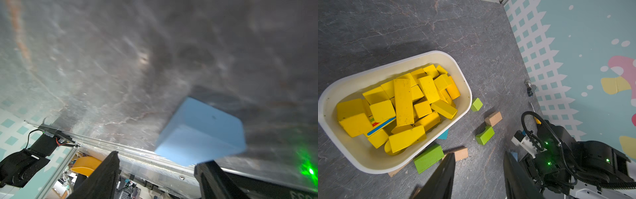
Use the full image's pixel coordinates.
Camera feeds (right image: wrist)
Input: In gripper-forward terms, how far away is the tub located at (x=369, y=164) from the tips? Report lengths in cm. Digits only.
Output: 5.2
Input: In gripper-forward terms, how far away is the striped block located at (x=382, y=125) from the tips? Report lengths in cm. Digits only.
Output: 10.6
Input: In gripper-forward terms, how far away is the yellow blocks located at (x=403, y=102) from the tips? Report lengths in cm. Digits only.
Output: 13.8
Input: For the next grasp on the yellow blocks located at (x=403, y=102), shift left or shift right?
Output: left
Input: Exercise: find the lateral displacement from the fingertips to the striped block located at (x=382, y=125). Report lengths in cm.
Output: left 18.7
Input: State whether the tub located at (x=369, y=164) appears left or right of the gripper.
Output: left
